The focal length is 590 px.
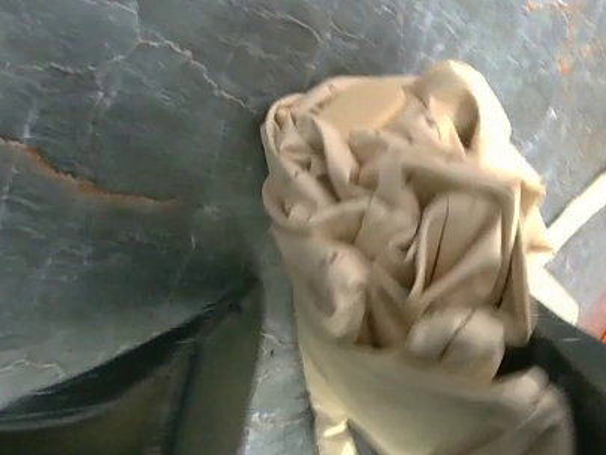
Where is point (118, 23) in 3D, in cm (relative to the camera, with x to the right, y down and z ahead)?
(-2.9, -3.3, 9.9)

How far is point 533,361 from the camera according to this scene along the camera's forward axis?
4.02 inches

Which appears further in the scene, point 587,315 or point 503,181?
point 587,315

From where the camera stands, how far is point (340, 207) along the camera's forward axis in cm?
11.2

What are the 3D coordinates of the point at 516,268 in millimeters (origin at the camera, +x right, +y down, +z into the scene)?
(39, 7, 102)

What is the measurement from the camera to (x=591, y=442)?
0.246 ft

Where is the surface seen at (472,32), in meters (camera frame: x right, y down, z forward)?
(0.049, -0.057, 0.163)

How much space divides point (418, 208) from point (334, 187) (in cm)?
1.8

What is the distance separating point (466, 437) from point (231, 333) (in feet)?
0.171

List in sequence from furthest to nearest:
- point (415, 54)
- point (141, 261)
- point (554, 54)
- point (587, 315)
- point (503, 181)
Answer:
point (587, 315) → point (554, 54) → point (415, 54) → point (141, 261) → point (503, 181)

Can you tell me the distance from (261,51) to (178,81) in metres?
0.019

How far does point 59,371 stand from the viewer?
0.126 metres

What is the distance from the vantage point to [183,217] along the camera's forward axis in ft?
0.419

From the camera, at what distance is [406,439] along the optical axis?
0.389ft

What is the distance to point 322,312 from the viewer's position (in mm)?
112

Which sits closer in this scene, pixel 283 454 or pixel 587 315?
pixel 283 454

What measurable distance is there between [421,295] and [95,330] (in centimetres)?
6.8

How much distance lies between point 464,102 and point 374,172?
0.024m

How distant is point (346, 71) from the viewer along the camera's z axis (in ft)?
0.452

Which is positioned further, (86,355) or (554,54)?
(554,54)

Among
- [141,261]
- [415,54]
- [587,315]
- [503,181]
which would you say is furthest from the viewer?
[587,315]

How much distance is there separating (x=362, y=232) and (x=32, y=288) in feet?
0.199

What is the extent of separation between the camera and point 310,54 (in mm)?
128
